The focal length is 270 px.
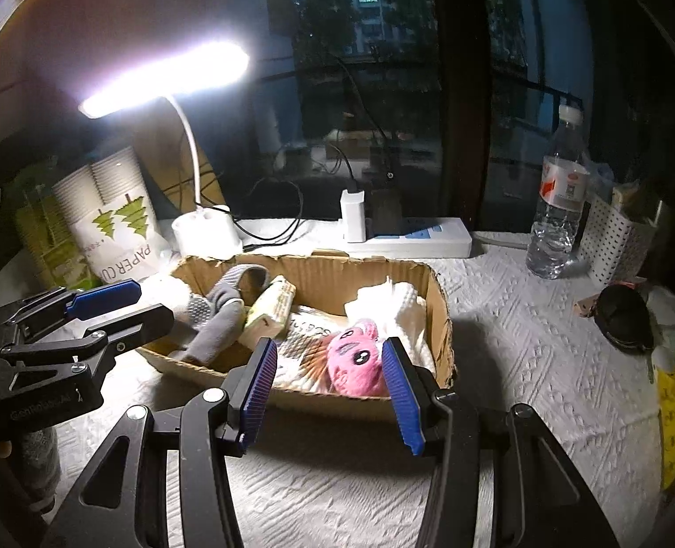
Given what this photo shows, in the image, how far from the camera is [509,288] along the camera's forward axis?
28.7 cm

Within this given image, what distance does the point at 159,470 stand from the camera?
0.05 m

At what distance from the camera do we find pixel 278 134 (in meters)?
0.41

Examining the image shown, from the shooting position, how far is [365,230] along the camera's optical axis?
1.127ft

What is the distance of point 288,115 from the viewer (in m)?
0.40

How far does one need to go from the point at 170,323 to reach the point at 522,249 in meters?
0.44

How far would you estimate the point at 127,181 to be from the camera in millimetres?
279

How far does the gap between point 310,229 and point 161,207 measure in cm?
31.9

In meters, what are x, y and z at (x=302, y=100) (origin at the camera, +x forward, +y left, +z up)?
(0.383, 0.056, 0.286)

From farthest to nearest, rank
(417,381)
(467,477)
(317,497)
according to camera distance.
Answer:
(317,497), (417,381), (467,477)

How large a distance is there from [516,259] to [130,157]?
1.868ft

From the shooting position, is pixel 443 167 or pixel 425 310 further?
pixel 443 167

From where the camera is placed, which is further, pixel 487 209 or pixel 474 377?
pixel 487 209

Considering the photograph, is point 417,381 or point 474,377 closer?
point 417,381

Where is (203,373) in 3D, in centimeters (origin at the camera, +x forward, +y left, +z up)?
(16.3, 9.2, -6.9)

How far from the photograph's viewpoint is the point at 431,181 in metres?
0.45

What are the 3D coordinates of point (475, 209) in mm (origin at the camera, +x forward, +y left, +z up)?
(417, -239, 110)

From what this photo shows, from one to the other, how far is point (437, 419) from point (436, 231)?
1.046 ft

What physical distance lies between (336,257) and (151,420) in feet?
0.67

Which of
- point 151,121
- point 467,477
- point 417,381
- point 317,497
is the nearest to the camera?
point 467,477

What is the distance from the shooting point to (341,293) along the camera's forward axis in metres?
0.26

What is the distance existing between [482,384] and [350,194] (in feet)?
0.87

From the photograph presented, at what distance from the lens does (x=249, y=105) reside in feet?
1.25
